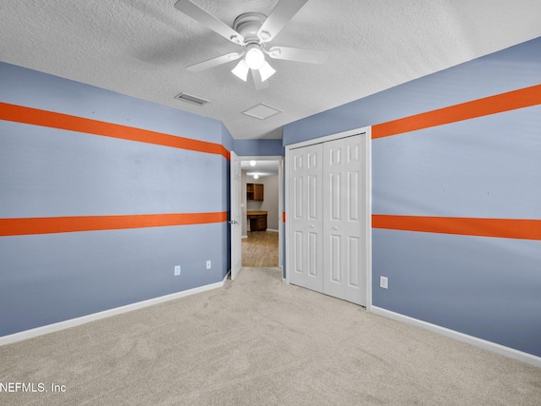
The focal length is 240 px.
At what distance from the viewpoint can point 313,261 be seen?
3539mm

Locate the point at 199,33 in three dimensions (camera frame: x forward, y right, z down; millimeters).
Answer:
(1806, -545, -1289)

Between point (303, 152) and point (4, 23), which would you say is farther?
point (303, 152)

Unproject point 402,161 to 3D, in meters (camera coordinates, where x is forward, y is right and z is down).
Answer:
(2.66, 1.45, -0.46)

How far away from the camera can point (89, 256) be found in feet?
8.44

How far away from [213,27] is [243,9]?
0.33 meters

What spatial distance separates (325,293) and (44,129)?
376cm

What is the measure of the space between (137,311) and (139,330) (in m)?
0.52

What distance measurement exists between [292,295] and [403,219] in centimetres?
175

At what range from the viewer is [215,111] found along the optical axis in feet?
11.1

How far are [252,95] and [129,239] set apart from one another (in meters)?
2.29

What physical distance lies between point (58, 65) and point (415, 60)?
3.30 metres

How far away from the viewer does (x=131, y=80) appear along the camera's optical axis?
2501 mm

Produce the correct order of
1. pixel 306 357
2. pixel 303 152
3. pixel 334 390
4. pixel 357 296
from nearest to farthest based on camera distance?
pixel 334 390 < pixel 306 357 < pixel 357 296 < pixel 303 152

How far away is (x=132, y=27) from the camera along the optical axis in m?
1.73

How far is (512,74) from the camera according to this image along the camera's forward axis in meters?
2.02

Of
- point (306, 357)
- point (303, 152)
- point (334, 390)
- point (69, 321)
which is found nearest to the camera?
point (334, 390)

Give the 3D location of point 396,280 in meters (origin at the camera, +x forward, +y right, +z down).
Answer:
(2.69, 1.39, 0.87)

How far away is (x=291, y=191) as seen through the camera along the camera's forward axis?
12.5ft

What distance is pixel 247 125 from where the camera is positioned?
3960 mm

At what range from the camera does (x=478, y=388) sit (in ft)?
5.53

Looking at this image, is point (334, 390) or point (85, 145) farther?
point (85, 145)
